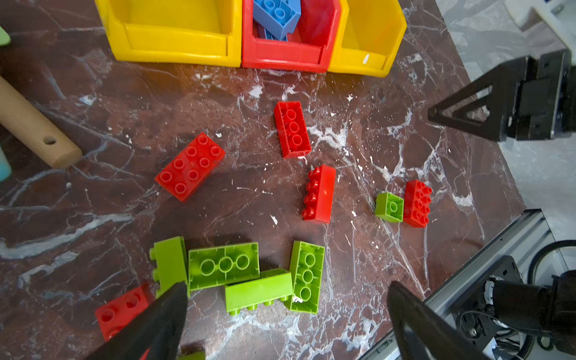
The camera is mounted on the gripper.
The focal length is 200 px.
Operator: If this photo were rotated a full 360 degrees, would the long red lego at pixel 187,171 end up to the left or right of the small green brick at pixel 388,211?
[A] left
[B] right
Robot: A
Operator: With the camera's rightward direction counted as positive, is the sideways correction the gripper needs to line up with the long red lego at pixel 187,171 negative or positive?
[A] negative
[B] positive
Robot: A
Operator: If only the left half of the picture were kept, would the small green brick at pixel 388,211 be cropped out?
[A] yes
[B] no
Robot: A
